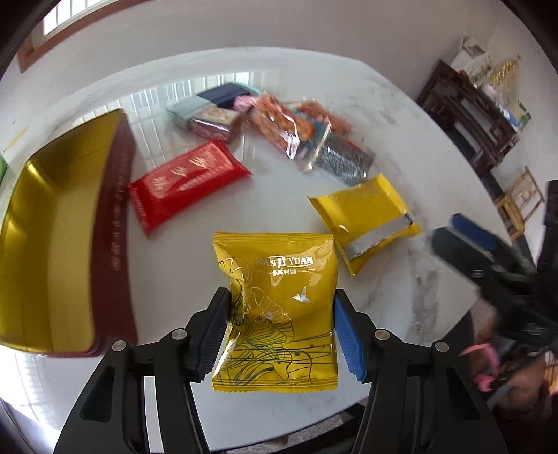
**Question:** When you look at this picture and think about how far things are from the camera, which would you say is nearer, the white marble table at (400, 147) or the spot at pixel (198, 145)?
**Answer:** The spot at pixel (198, 145).

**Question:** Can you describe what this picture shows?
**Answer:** A black gripper is at a gold packet over a round white table, with an open box and a scattering of other wrapped packets on it, and another dark gripper off to the right.

**Question:** At what distance from the camera does the spot at pixel (329, 400) appear?
**Answer:** 4.8 inches.

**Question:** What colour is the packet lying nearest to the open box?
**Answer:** Red.

**Question:** Give me the range from the camera to the spot at pixel (357, 108).
**Answer:** 12.0 inches.

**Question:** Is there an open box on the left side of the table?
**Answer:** Yes, there is.

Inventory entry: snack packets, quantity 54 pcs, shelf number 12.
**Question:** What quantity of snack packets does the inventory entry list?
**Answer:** The entry lists 54 pcs of snack packets.

